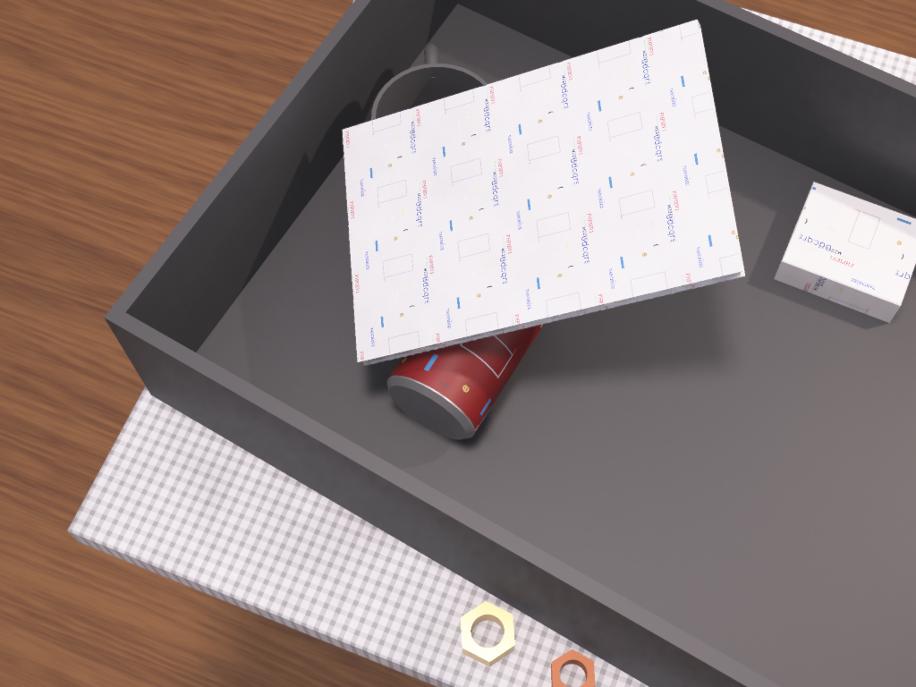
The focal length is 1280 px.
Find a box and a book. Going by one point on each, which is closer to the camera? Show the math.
Box: pixel (851, 252), depth ≈ 87.5 cm
Book: pixel (539, 199), depth ≈ 78.4 cm
Compare the depths: 78.4 < 87.5
Answer: book
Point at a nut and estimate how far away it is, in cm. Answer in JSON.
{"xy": [575, 660], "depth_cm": 78.1}
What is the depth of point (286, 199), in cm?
89.5
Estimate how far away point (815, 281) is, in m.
0.878
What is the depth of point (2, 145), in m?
1.864
